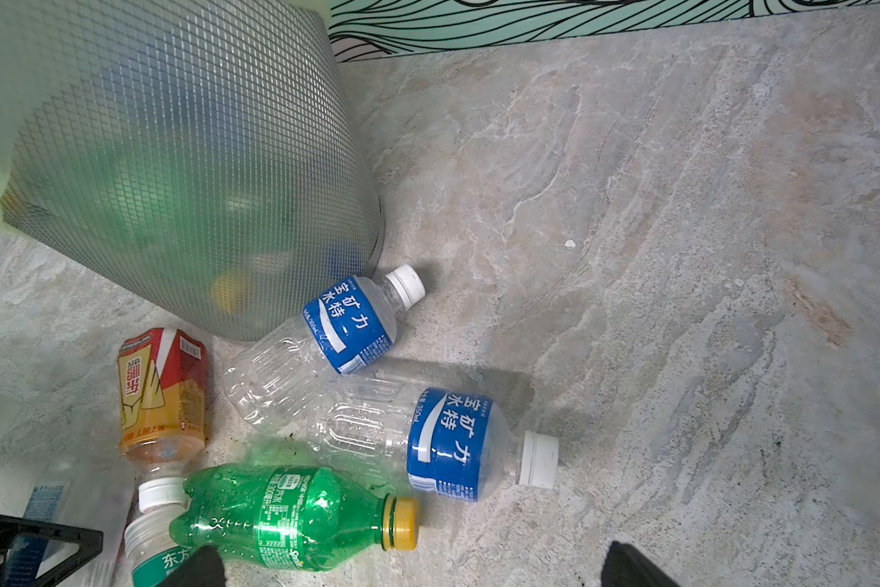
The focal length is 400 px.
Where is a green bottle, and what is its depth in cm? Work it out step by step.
Pixel: (279, 516)
Endpoints: (188, 509), (418, 525)
Size in the image = sqrt((418 - 188)**2 + (525 - 509)**2) = 231 px
True size ~ 15.1 cm
Distance = focal length * true size / size in the image = 400 * 15.1 / 231 = 26.1 cm
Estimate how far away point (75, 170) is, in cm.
17.2
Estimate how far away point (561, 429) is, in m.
0.287
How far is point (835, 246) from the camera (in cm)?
29.3
